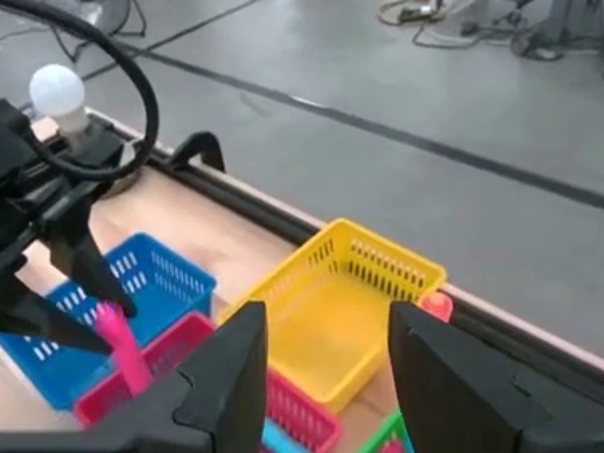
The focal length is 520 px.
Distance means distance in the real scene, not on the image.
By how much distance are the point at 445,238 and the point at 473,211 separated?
177 mm

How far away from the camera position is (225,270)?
517mm

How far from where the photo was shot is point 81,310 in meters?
0.455

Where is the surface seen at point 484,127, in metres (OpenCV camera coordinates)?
(0.769, -0.418, 2.238)

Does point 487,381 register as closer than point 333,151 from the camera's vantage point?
Yes

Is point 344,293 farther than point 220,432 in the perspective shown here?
Yes

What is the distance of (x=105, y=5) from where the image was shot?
127.10 inches

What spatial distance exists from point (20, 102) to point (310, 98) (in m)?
1.634

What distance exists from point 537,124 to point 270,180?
114.6 centimetres

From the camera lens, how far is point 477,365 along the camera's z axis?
0.250 feet

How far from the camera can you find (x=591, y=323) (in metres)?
1.450

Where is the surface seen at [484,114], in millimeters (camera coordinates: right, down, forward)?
(796, -489, 2316)

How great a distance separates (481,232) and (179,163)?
135.9 cm

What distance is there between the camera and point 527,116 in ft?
7.488

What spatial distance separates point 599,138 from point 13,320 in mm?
2292

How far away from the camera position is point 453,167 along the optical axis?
2.049 metres

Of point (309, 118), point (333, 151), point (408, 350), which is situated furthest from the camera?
point (309, 118)

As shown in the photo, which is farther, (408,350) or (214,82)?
(214,82)

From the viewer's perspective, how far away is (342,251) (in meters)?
0.480

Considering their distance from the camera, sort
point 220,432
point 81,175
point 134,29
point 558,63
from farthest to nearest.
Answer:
point 134,29, point 558,63, point 81,175, point 220,432

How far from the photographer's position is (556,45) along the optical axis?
2751 millimetres

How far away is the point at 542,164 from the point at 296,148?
3.180 ft

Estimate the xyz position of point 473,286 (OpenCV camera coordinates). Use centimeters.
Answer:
(51.1, 18.1, 158.4)
